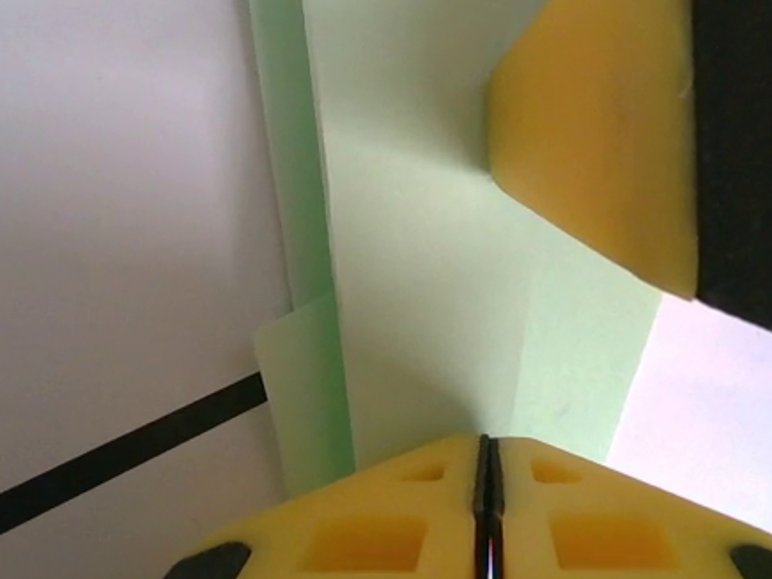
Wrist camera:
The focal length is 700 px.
1. Tell me how far the end effector's fingertips are from the pale green paper near <486, 323>. (Unit: cm) Round it.
2 centimeters.
